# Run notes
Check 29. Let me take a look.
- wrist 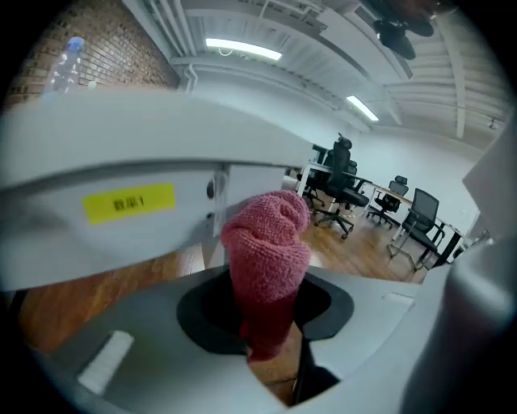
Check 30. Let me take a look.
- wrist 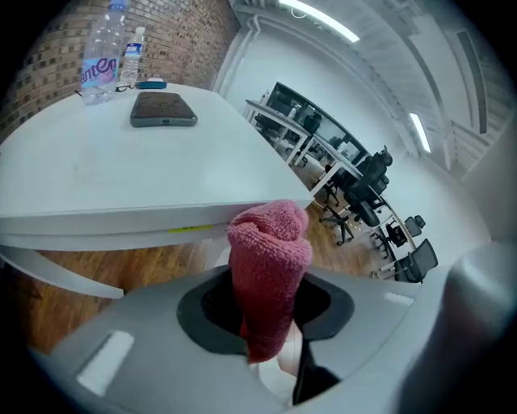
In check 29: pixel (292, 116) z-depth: 2.78m.
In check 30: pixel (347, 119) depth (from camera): 2.27m.
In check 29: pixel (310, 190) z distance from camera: 2.33m.
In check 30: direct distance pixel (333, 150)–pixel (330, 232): 1.13m.
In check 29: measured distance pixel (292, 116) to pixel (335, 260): 3.37m.
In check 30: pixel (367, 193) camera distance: 1.07m.
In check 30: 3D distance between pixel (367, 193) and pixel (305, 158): 2.06m.
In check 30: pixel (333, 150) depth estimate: 1.50m.
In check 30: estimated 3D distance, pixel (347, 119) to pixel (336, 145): 0.75m.
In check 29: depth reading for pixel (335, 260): 0.96m.
